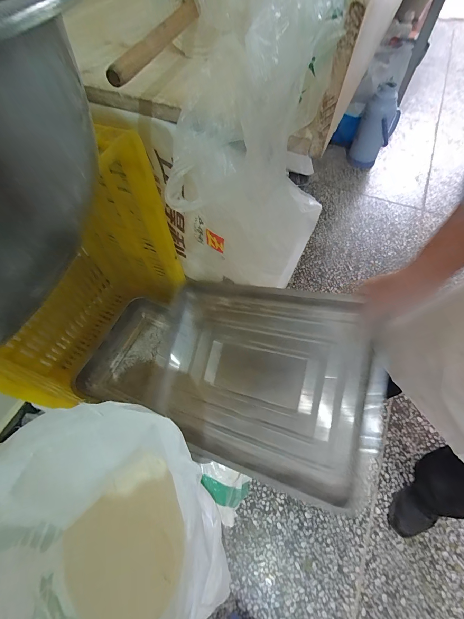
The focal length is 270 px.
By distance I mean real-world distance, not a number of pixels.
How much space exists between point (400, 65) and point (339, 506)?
6.448 feet

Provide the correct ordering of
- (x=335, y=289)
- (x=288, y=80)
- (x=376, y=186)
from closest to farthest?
(x=288, y=80) < (x=335, y=289) < (x=376, y=186)

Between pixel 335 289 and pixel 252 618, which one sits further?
pixel 335 289

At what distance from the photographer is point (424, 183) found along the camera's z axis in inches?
59.77

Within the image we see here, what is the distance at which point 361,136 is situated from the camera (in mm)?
1469

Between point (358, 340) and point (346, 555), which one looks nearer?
point (358, 340)

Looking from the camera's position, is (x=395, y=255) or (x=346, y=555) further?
(x=395, y=255)

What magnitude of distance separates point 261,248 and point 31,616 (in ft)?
2.27

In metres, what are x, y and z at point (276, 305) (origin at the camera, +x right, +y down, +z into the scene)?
(0.091, -0.007, 0.551)

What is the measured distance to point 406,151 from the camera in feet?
5.41

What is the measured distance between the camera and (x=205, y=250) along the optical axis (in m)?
0.57

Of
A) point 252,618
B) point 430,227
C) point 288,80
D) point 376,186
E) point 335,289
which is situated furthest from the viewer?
point 376,186

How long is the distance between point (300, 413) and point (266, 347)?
0.14 m

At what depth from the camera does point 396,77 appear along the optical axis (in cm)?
141.1

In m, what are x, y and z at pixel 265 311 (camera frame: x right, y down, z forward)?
(0.069, 0.005, 0.567)

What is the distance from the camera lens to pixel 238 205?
1.346 ft

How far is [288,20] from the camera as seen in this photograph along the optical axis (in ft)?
0.90

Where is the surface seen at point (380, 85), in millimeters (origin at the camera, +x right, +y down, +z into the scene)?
(754, -1139, 1376)

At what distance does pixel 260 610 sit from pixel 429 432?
0.71 metres

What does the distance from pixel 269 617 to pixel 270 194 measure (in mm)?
1004

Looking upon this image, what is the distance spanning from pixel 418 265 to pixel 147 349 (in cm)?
62.0

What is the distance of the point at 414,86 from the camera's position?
6.242ft

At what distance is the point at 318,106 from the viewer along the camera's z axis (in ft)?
1.02
